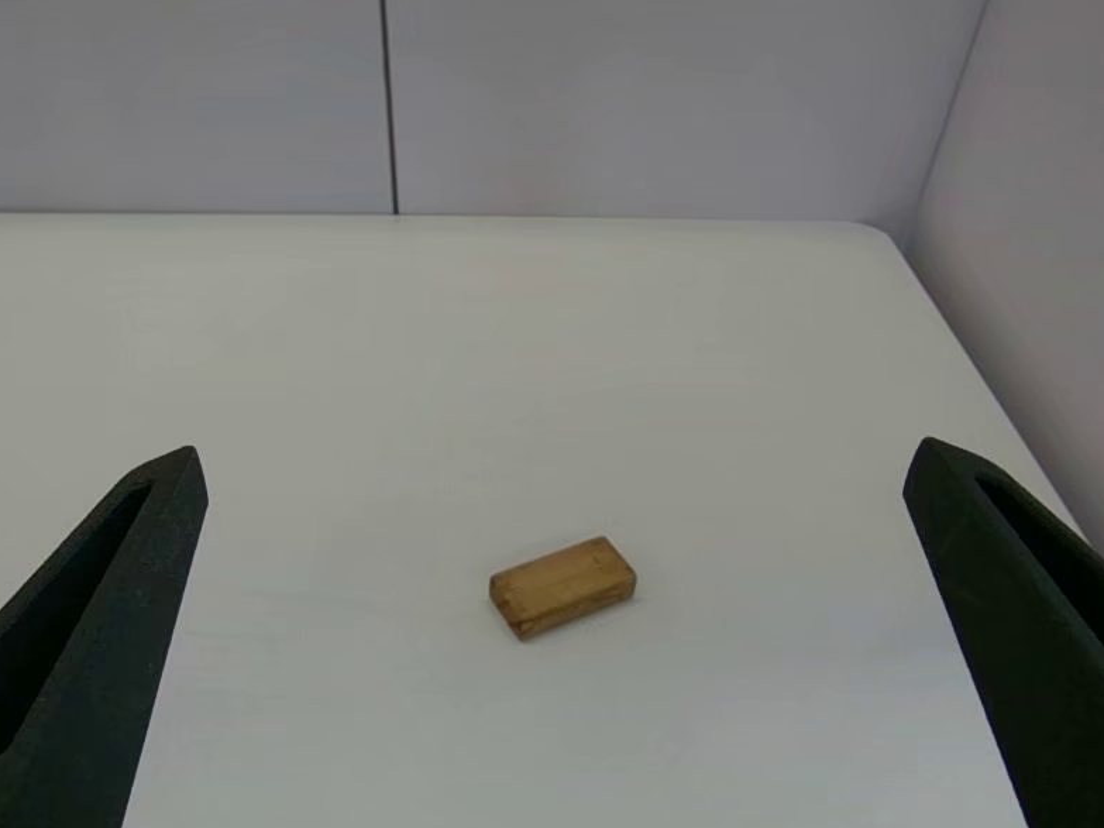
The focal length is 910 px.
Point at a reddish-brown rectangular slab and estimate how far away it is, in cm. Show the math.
Location: (560, 584)
Opposite edges: (500, 612), (625, 561)
Apparent size = √((625 − 500)² + (612 − 561)²) = 135 px
Actual size ≈ 6.2 cm
Depth = focal length × actual size / apparent size = 910 × 6.2 / 135 = 41.8 cm
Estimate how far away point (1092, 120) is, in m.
0.49
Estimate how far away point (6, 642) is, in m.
0.09
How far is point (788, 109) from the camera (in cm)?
65.4
